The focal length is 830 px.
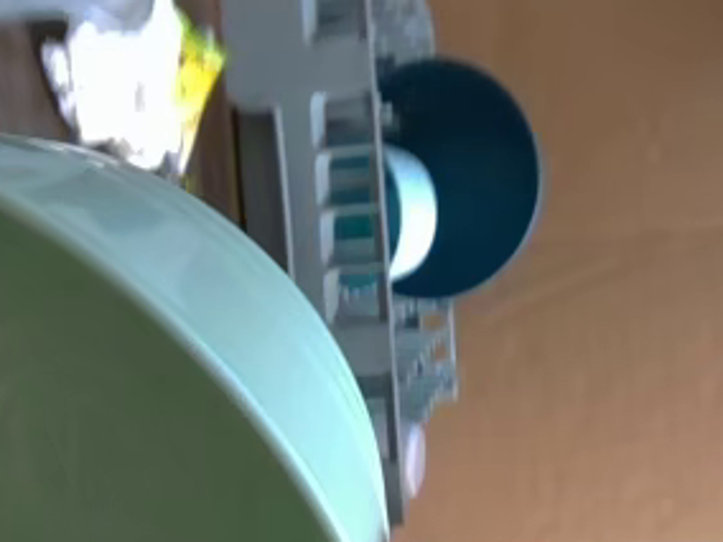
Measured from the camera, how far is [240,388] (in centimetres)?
8.0

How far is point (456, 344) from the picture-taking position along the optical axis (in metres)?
1.082

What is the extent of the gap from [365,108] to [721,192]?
0.633 meters

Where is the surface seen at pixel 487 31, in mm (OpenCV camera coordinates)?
(159, -300, 1050)

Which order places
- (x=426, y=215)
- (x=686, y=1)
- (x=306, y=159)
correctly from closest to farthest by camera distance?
(x=306, y=159), (x=426, y=215), (x=686, y=1)

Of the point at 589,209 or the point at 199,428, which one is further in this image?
the point at 589,209

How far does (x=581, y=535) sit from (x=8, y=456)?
1046 mm

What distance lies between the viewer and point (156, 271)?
86 mm

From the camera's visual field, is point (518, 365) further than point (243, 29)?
Yes

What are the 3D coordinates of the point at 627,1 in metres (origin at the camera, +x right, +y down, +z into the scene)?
(0.326, -0.330, 1.018)

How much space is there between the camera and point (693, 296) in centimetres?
102.3

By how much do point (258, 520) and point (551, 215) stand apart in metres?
0.963

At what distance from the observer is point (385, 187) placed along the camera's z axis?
590 mm

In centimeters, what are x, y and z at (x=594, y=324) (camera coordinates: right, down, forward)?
(29.7, 6.9, 104.8)

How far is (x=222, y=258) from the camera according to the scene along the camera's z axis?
10.5 centimetres

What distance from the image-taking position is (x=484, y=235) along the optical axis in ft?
2.200

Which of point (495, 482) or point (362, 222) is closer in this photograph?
point (362, 222)

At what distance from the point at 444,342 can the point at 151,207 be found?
957mm

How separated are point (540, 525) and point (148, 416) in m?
1.036

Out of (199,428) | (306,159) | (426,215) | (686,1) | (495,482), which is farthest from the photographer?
(495,482)

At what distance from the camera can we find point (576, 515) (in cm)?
106.7

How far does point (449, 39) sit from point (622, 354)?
457mm

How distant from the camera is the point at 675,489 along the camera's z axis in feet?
3.420
